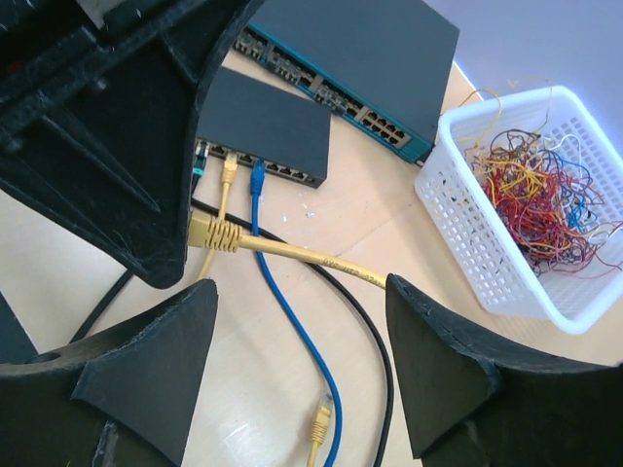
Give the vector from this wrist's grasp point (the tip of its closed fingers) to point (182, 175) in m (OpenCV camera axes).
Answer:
(-0.041, -0.040, -0.015)

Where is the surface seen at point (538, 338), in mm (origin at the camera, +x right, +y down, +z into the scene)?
(291, 131, 491)

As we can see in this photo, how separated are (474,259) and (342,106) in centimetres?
23.9

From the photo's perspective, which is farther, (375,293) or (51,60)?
(375,293)

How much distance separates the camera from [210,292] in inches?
5.59

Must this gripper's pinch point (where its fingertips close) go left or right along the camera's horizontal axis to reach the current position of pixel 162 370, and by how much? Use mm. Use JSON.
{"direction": "left", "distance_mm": 33}

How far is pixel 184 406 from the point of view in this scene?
11.3 cm

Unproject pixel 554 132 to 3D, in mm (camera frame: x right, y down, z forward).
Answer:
(367, -158, 580)

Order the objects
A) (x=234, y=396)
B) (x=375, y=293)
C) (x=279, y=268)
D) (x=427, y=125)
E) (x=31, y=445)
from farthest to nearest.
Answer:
(x=427, y=125)
(x=375, y=293)
(x=279, y=268)
(x=234, y=396)
(x=31, y=445)

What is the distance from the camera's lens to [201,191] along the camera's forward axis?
366 mm

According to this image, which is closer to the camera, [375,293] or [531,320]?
[375,293]

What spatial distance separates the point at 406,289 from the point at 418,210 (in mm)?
373

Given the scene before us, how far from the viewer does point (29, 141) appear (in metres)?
0.109

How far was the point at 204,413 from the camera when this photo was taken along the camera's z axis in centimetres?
29.6

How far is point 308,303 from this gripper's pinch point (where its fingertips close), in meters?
0.226

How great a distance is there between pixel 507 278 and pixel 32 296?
42.5 cm

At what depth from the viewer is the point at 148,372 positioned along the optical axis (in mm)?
89

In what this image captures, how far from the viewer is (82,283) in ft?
0.965

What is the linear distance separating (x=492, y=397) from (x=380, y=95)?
0.456 meters

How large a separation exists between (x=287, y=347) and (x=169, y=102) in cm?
26.8

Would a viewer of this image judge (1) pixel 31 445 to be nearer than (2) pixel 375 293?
Yes

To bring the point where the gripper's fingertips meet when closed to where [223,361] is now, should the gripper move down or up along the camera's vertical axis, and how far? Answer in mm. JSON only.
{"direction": "down", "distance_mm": 84}

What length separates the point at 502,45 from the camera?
0.600 m

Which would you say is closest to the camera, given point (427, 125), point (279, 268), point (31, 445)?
point (31, 445)

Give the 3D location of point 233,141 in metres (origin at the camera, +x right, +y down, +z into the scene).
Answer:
(-0.078, -0.092, 0.375)

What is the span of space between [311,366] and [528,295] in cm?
22.6

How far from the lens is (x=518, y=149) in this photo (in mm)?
487
